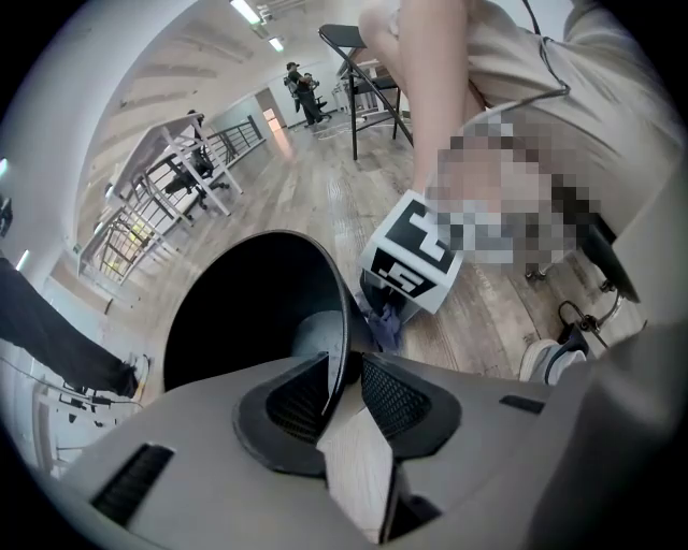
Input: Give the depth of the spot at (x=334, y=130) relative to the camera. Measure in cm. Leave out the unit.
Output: 163.7
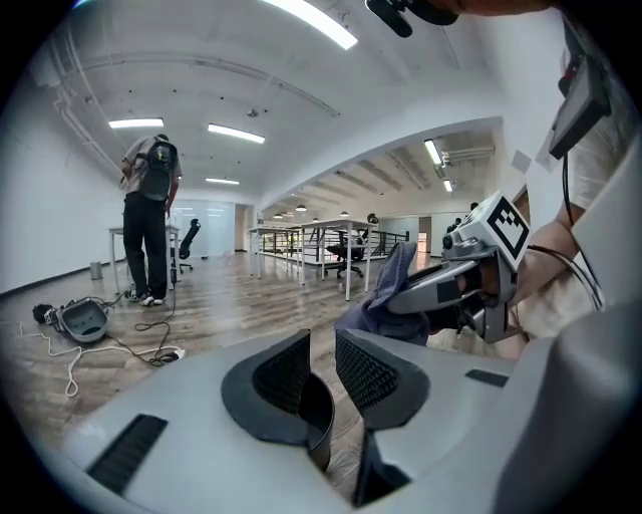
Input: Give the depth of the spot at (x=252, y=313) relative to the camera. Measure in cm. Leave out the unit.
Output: 108.0
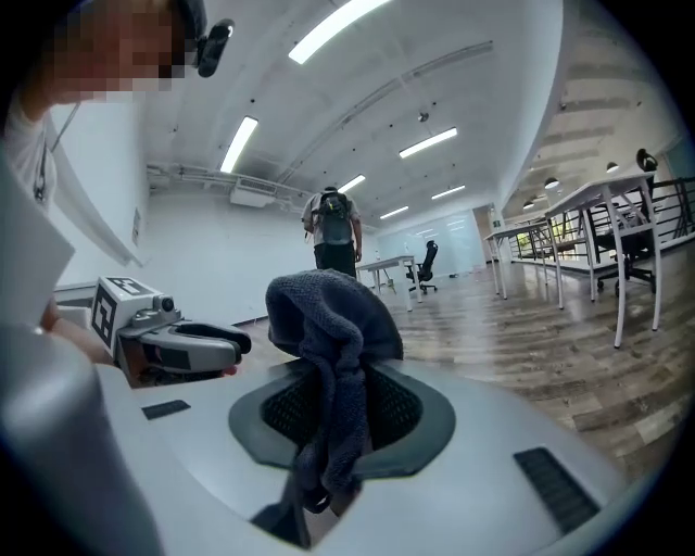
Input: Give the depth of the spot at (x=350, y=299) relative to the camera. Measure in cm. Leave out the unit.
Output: 9.3
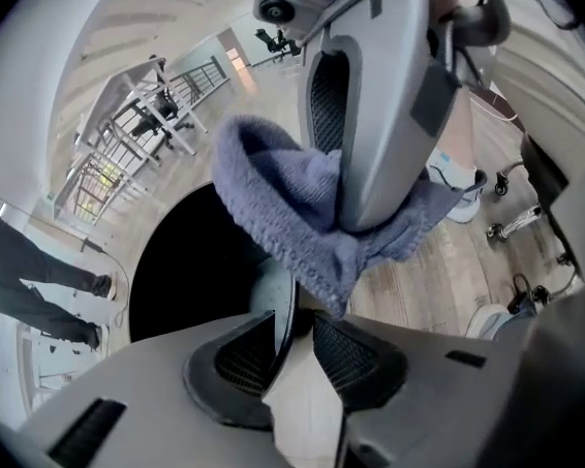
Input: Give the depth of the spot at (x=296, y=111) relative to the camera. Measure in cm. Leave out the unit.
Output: 72.3
